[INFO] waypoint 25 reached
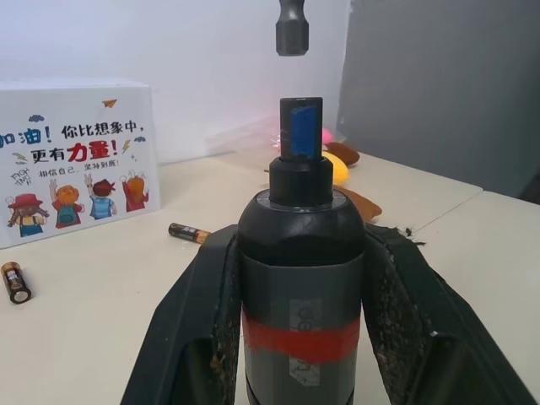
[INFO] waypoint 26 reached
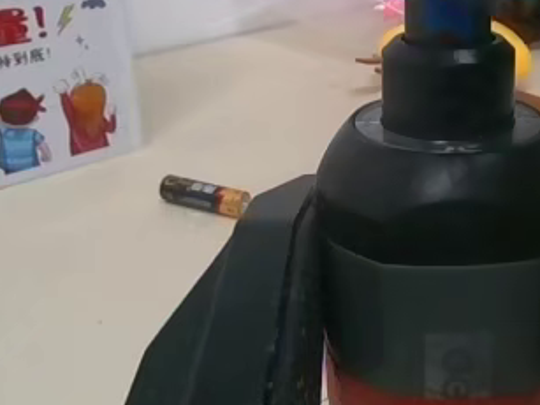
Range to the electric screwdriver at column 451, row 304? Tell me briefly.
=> Its depth is about 0.076 m.
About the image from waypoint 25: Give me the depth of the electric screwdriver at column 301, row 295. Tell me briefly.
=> Close to 0.077 m.
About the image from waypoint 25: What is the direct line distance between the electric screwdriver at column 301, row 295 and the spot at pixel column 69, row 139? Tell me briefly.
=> Estimated: 0.339 m.
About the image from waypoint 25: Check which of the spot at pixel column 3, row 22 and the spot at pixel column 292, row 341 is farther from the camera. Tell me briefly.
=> The spot at pixel column 3, row 22 lies farther out.
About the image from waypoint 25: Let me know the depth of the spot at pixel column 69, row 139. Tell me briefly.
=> About 0.329 m.
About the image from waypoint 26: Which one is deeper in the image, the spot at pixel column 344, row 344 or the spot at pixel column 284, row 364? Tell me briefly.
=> It's the spot at pixel column 344, row 344.
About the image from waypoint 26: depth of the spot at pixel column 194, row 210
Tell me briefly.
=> It's about 0.372 m away.
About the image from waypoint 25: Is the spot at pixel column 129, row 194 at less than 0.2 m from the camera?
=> No.
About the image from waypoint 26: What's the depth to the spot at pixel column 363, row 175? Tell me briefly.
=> Around 0.079 m.
